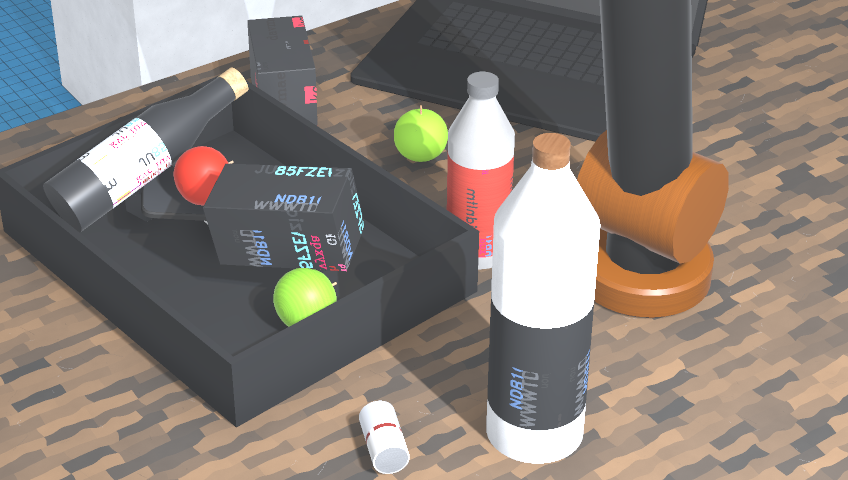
How far away from the viewer does the box seen at [284, 63] sit in m? A rough figure will do. Answer: 2.0
Give me the depth of the battery seen at [384, 437]. I need it in m. A rough figure will do. Answer: 1.5
How far away does the bottle seen at [542, 309] sit from the point where this was shot in m? A rough figure will do. Answer: 1.5
Length of the straight line joining the bottle seen at [542, 309] and pixel [263, 362] in m? A rough figure will do. Answer: 0.3
Could you tell me how far apart the box seen at [284, 63] and the battery seen at [384, 437] really are in m? A rough figure will do. Answer: 0.6
What depth would a depth sensor at the camera report for pixel [672, 473] in m? A rough figure will do. Answer: 1.6
